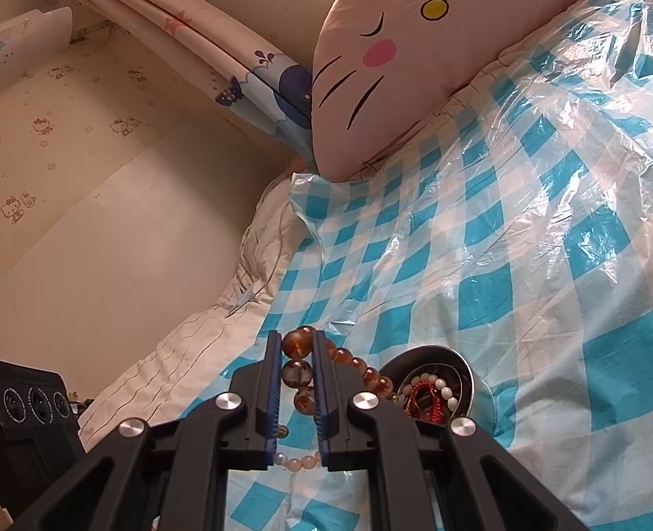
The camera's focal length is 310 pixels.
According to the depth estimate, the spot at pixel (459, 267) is 31 cm from the camera.
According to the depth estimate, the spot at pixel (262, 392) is 8 cm from the camera.
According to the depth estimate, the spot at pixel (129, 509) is 4 cm from the camera.
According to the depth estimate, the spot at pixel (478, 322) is 24 cm from the camera.
